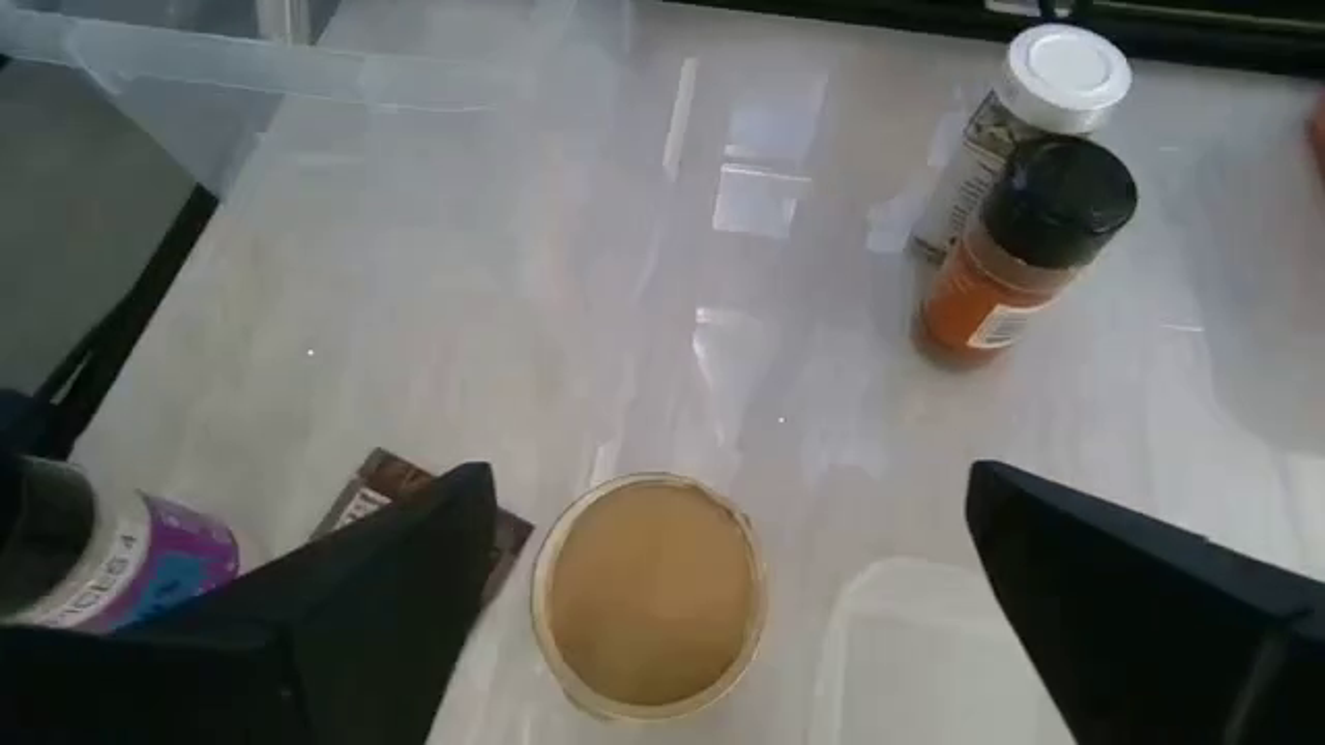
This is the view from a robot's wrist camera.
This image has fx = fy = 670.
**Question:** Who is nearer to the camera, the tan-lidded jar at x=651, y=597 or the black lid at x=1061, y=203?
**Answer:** the tan-lidded jar

